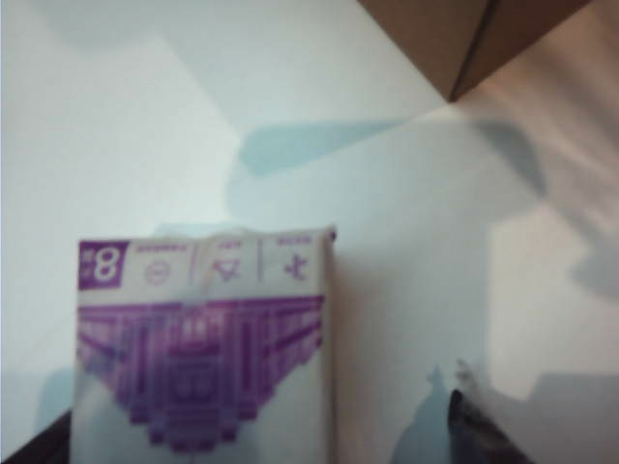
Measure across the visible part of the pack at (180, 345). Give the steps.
True span: about 4.7 cm
Edge pixels: (76, 345), (331, 345)
Span in the image = 331 - 76 = 255 px
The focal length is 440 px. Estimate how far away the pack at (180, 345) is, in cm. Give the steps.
Depth = focal length * true span / span in the image = 440 * 4.7 / 255 = 8.1 cm
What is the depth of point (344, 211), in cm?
12.0
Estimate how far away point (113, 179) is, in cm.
12.8
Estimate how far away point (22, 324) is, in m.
0.123
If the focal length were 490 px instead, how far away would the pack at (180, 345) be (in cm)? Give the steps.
Depth = focal length * true span / span in the image = 490 * 4.7 / 255 = 9.0 cm
